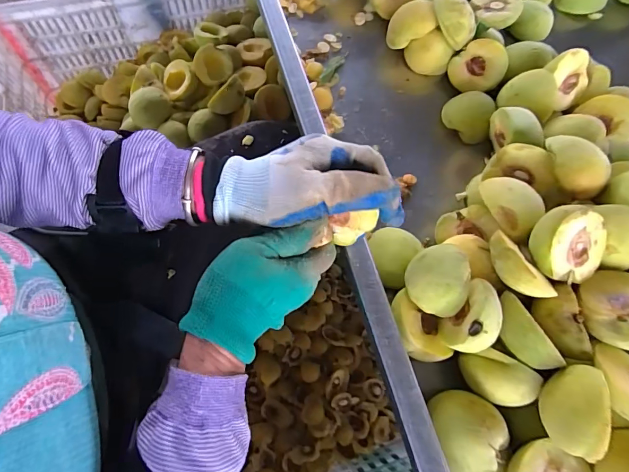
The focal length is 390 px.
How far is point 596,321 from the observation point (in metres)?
0.313

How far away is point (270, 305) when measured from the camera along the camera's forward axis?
0.255 m

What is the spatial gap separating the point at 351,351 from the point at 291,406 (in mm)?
124

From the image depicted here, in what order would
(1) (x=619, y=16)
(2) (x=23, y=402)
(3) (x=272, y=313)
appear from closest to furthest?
1. (2) (x=23, y=402)
2. (3) (x=272, y=313)
3. (1) (x=619, y=16)

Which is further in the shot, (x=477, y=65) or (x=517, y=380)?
(x=477, y=65)

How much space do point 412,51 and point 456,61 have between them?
49 millimetres

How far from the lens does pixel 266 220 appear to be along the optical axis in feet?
0.846

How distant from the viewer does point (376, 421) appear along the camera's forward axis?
60.8 cm

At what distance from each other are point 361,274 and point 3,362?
0.239m

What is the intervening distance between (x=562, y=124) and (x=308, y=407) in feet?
1.570

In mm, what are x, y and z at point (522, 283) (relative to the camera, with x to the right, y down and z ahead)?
(146, 32, 305)

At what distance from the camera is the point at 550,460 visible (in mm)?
310

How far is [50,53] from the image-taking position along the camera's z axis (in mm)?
620

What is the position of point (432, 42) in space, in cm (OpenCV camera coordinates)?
(12.6, -21.1, 42.3)

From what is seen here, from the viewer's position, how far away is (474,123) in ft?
1.350

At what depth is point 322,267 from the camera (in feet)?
0.926

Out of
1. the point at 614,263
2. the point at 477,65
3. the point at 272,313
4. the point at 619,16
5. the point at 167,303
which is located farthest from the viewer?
the point at 619,16

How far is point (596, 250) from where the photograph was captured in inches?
12.67

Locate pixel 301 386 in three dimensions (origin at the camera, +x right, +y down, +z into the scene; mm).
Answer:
(-25, 223, 613)

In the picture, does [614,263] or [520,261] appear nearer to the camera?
[520,261]

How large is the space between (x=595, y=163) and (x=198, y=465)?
36.1 centimetres

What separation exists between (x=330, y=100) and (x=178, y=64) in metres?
0.250
